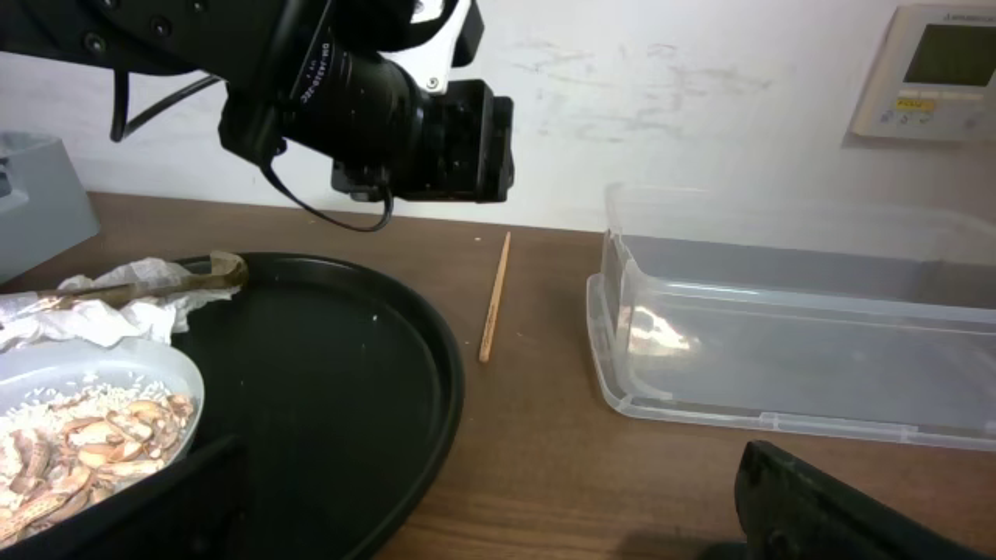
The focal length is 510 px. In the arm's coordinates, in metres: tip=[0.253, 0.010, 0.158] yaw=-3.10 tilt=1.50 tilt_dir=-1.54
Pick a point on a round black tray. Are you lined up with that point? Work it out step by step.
Round black tray: at (313, 391)
Spot straight below the gripper: below the picture
Error right in the picture: about -0.119 m
Error up in the picture: about 0.203 m
Picture right, in the arm's axes = (cos(yaw), sin(yaw)) = (cos(-3.10), sin(-3.10)) = (-0.999, -0.042)
Picture up, in the arm's axes = (-sin(yaw), cos(yaw)) = (0.042, -0.999)
Move = error right * picture right + error up * picture up = -0.119 * (-0.999, -0.042) + 0.203 * (0.042, -0.999) = (0.127, -0.198) m
Goal = tip + move = (0.253, 0.010) + (0.127, -0.198) = (0.380, -0.188) m
Distance to move = sqrt(0.127^2 + (-0.198)^2) = 0.235 m
Lined up (within 0.02 m)? 0.235 >= 0.02, so no
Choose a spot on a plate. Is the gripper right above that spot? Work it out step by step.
Plate: at (63, 381)
Spot straight below the gripper: below the picture
Error right in the picture: about -0.269 m
Error up in the picture: about 0.180 m
Picture right, in the arm's axes = (cos(yaw), sin(yaw)) = (cos(-3.10), sin(-3.10)) = (-0.999, -0.042)
Picture up, in the arm's axes = (-sin(yaw), cos(yaw)) = (0.042, -0.999)
Move = error right * picture right + error up * picture up = -0.269 * (-0.999, -0.042) + 0.180 * (0.042, -0.999) = (0.276, -0.169) m
Goal = tip + move = (0.253, 0.010) + (0.276, -0.169) = (0.529, -0.159) m
Distance to move = sqrt(0.276^2 + (-0.169)^2) = 0.324 m
Lined up (within 0.02 m)? 0.324 >= 0.02, so no
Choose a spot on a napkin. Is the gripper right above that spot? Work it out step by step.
Napkin: at (86, 318)
Spot straight below the gripper: below the picture
Error right in the picture: about -0.279 m
Error up in the picture: about 0.225 m
Picture right, in the arm's axes = (cos(yaw), sin(yaw)) = (cos(-3.10), sin(-3.10)) = (-0.999, -0.042)
Picture up, in the arm's axes = (-sin(yaw), cos(yaw)) = (0.042, -0.999)
Move = error right * picture right + error up * picture up = -0.279 * (-0.999, -0.042) + 0.225 * (0.042, -0.999) = (0.288, -0.213) m
Goal = tip + move = (0.253, 0.010) + (0.288, -0.213) = (0.541, -0.203) m
Distance to move = sqrt(0.288^2 + (-0.213)^2) = 0.358 m
Lined up (within 0.02 m)? 0.358 >= 0.02, so no
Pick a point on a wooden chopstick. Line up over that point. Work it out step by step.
Wooden chopstick: at (495, 296)
Spot straight below the gripper: below the picture
Error right in the picture: about 0.008 m
Error up in the picture: about 0.346 m
Picture right, in the arm's axes = (cos(yaw), sin(yaw)) = (cos(-3.10), sin(-3.10)) = (-0.999, -0.042)
Picture up, in the arm's axes = (-sin(yaw), cos(yaw)) = (0.042, -0.999)
Move = error right * picture right + error up * picture up = 0.008 * (-0.999, -0.042) + 0.346 * (0.042, -0.999) = (0.007, -0.346) m
Goal = tip + move = (0.253, 0.010) + (0.007, -0.346) = (0.260, -0.336) m
Distance to move = sqrt(0.007^2 + (-0.346)^2) = 0.346 m
Lined up before the move (within 0.02 m)? 0.346 >= 0.02, so no
